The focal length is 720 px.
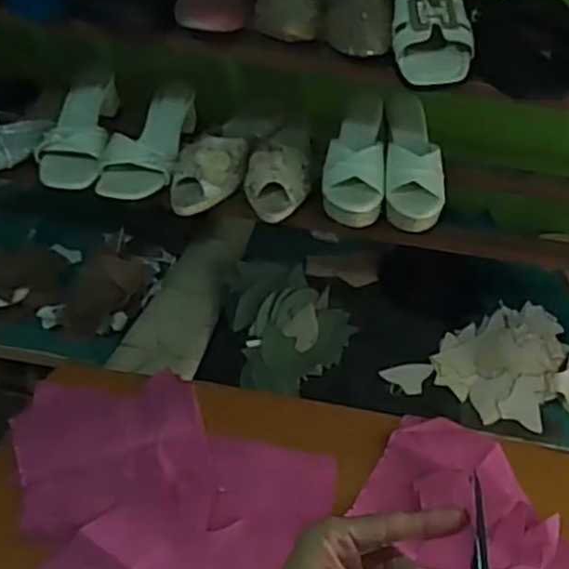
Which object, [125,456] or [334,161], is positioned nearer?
[125,456]

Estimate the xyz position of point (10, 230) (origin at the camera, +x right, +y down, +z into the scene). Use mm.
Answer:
(-517, -100, 1441)

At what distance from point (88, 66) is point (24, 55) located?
0.20 metres

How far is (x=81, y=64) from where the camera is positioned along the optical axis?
3.944ft

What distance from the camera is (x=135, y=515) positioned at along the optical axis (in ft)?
2.74

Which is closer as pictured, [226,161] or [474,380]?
[226,161]

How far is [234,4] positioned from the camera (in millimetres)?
865

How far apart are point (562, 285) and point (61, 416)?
2.721 ft

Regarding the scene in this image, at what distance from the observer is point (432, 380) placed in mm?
1095

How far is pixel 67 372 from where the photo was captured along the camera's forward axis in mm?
972

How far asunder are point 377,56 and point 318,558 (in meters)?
0.58

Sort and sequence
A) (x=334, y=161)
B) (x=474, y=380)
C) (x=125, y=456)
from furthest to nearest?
(x=474, y=380)
(x=334, y=161)
(x=125, y=456)

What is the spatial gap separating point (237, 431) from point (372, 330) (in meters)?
0.32

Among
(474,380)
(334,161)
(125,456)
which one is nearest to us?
(125,456)

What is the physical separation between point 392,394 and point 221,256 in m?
0.36

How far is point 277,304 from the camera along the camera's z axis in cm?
113.6

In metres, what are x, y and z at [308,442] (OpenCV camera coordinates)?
(0.032, 0.208, 0.933)

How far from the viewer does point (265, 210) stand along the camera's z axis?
3.175 ft

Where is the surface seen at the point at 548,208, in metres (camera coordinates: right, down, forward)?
(0.510, -0.147, 1.352)

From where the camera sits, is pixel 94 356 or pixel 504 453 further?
pixel 94 356

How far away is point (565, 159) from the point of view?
1300mm

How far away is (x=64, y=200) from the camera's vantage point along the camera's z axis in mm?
1477

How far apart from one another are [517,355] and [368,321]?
0.25 meters
